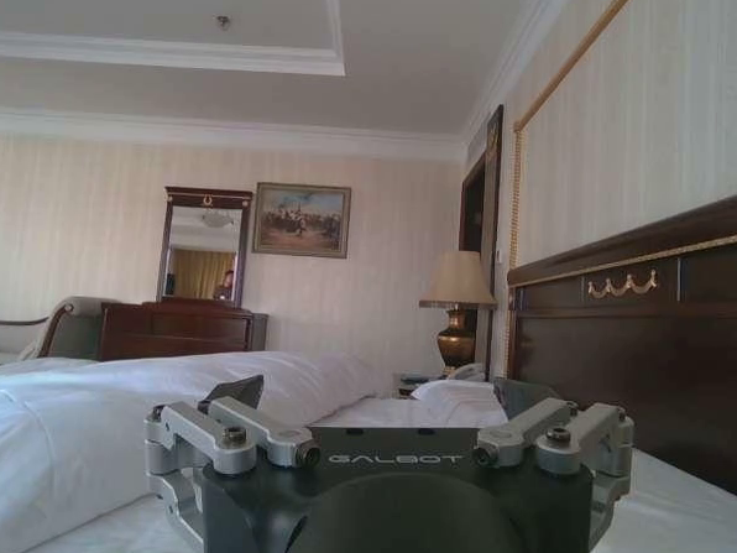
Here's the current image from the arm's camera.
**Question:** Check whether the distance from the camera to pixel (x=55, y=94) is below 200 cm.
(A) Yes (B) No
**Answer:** (B)

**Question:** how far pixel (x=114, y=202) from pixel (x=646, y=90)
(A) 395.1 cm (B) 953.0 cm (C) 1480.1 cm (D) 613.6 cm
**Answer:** (A)

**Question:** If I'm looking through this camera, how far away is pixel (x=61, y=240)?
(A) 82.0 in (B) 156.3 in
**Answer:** (B)

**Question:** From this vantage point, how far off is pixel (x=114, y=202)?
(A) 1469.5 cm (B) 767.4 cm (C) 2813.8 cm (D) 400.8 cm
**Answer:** (D)

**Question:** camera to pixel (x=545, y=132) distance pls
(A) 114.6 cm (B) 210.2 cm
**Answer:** (B)

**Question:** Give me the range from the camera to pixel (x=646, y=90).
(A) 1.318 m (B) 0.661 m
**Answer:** (A)

